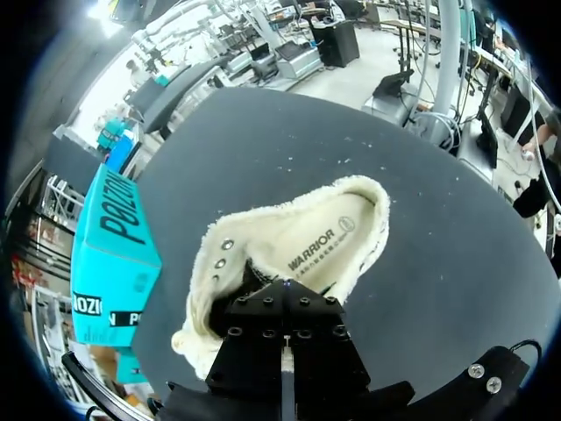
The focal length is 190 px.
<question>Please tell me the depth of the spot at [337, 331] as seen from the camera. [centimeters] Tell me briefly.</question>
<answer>It's 6.8 cm away.</answer>
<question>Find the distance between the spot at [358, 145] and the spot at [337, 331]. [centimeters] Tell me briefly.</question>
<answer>Around 21.6 cm, point to point.</answer>
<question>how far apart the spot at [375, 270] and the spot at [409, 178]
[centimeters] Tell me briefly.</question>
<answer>Around 11.1 cm, point to point.</answer>
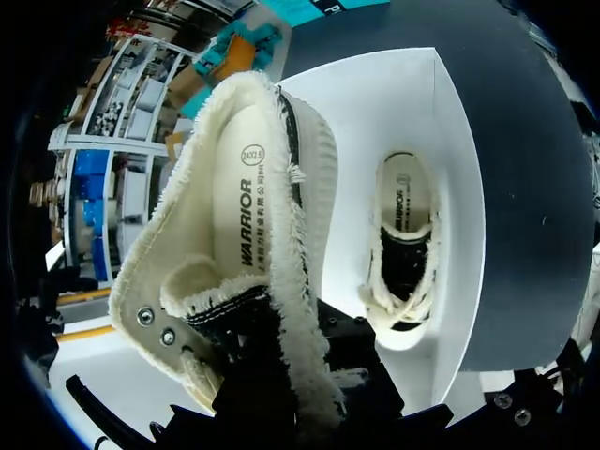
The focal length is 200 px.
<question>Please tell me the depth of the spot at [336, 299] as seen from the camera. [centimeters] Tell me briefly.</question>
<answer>It's 29.8 cm away.</answer>
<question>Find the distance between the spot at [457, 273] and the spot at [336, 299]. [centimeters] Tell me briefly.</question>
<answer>Around 18.9 cm, point to point.</answer>
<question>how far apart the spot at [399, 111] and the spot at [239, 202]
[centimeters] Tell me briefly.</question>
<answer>Around 25.4 cm, point to point.</answer>
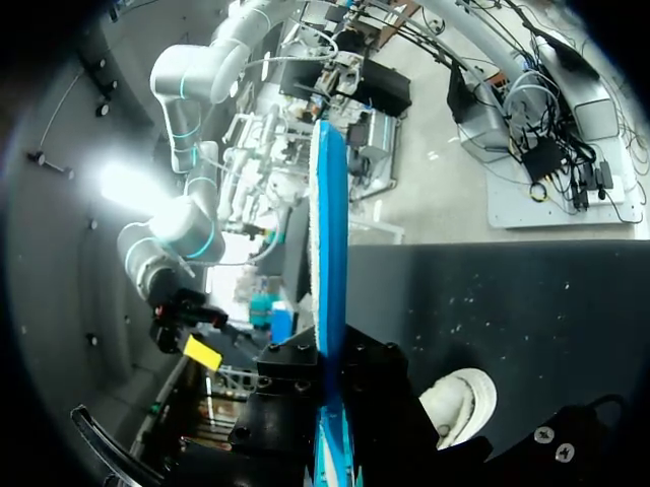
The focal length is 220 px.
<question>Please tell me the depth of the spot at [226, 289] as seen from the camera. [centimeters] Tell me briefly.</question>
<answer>It's 488.3 cm away.</answer>
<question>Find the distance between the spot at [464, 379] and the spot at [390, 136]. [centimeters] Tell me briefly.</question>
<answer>Around 201.2 cm, point to point.</answer>
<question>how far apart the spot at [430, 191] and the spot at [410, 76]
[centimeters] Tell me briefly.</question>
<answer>Around 144.3 cm, point to point.</answer>
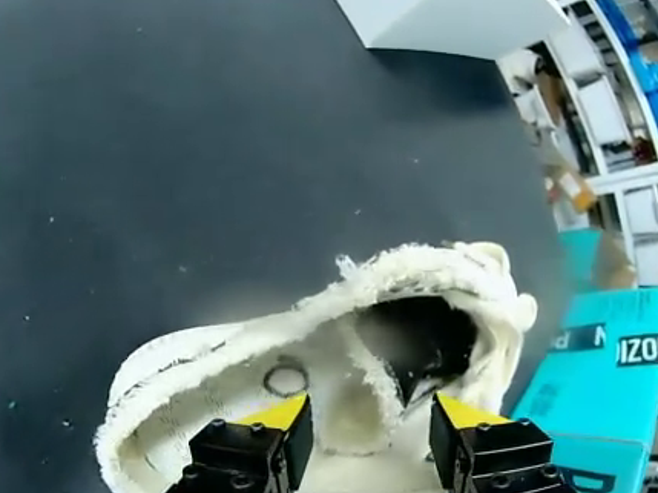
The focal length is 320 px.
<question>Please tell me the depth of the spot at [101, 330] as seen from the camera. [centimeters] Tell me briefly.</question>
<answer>It's 12.2 cm away.</answer>
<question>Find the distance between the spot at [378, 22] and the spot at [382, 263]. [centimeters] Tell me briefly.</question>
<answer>Around 23.7 cm, point to point.</answer>
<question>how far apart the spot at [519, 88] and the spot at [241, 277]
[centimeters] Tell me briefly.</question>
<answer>Around 241.9 cm, point to point.</answer>
